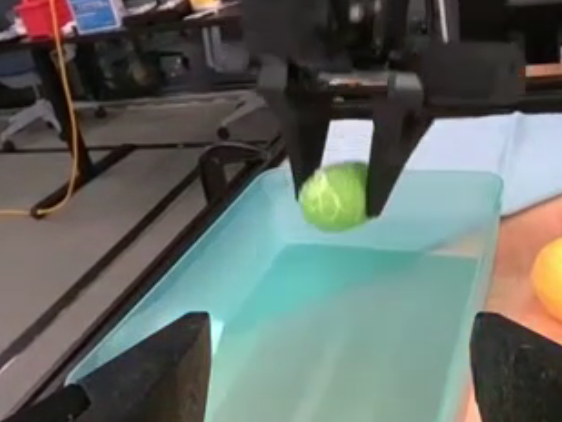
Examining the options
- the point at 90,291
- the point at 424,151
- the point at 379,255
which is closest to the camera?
the point at 379,255

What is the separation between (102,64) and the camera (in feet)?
12.79

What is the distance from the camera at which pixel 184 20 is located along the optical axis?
6.625 feet

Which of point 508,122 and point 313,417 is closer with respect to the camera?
point 313,417

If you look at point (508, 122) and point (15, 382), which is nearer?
point (508, 122)

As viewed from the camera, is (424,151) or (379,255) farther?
(424,151)

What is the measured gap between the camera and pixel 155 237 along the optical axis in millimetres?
2347

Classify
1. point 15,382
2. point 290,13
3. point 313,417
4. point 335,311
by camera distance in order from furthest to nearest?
1. point 15,382
2. point 335,311
3. point 313,417
4. point 290,13

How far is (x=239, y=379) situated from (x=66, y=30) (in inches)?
85.63

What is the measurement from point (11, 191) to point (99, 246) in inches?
39.66

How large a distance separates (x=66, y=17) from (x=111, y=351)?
2.22m

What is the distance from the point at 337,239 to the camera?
0.48 metres

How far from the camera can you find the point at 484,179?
15.78 inches

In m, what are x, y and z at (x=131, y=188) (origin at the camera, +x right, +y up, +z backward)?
(-0.714, 0.106, -2.842)

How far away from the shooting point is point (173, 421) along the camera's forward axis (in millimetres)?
82

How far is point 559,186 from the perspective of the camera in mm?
495

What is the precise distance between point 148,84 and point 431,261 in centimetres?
367.9

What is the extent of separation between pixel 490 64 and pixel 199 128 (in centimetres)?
318.6

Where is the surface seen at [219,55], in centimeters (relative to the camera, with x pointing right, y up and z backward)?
(-32.0, 80.3, -309.9)

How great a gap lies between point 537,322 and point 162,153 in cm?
293.1

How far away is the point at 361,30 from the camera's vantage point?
11.60 inches

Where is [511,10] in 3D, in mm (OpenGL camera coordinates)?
(361, 313, -923)

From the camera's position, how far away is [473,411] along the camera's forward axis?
313mm
